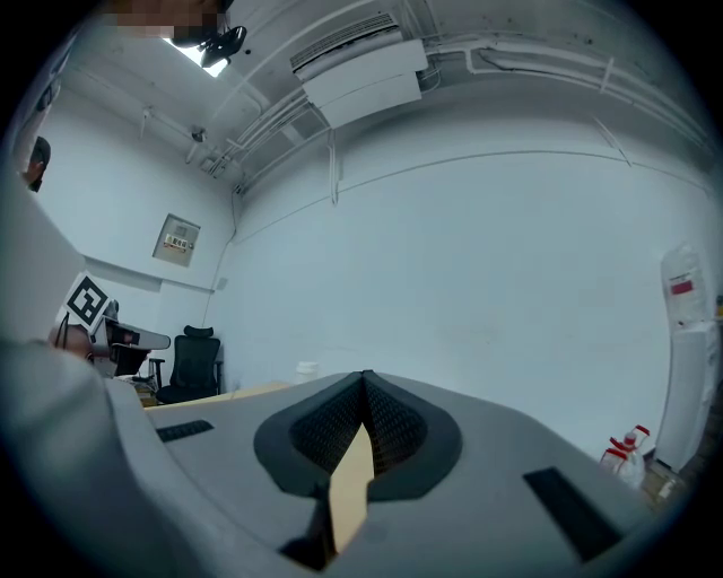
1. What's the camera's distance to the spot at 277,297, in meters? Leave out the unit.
1.301
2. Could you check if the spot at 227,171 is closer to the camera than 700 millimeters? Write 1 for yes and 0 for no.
0
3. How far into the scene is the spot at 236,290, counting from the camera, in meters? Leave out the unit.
1.635
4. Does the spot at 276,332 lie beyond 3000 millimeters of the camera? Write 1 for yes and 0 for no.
0
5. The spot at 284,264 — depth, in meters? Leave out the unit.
1.345
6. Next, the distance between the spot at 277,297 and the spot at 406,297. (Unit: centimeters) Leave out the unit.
101.2
